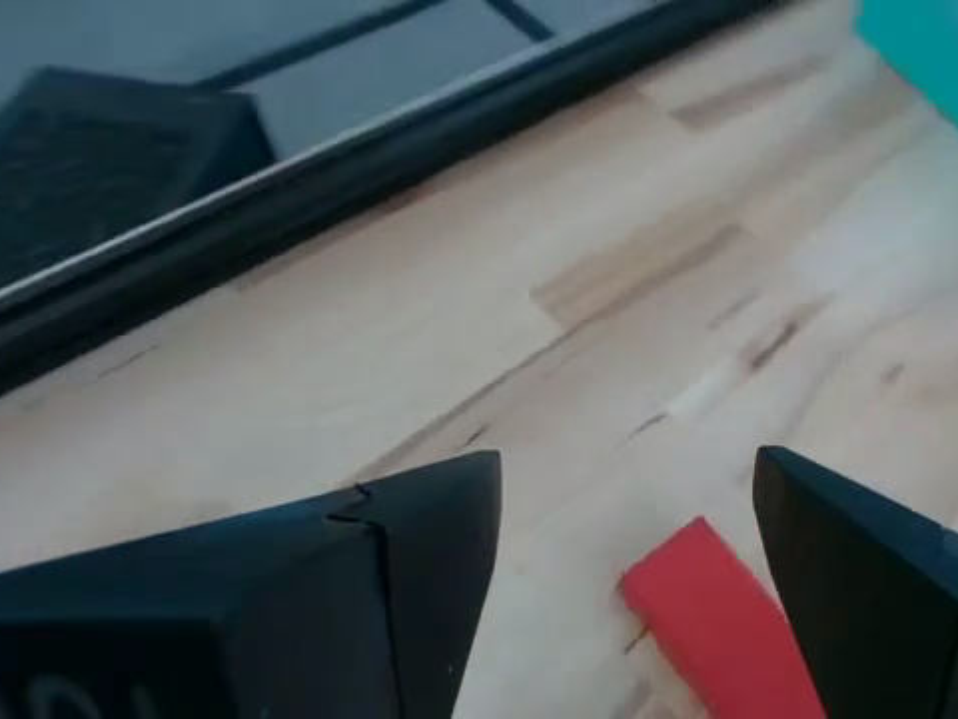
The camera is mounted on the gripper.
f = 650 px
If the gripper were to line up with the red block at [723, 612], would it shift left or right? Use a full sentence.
For alignment with the red block at [723, 612], the direction of travel is right.

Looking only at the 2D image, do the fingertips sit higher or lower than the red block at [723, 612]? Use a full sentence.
In the 2D image, the fingertips appear higher than the red block at [723, 612].

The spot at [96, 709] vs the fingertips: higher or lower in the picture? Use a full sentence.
In the picture, the spot at [96, 709] appears lower than the fingertips.

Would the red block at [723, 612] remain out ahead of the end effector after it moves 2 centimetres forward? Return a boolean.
true

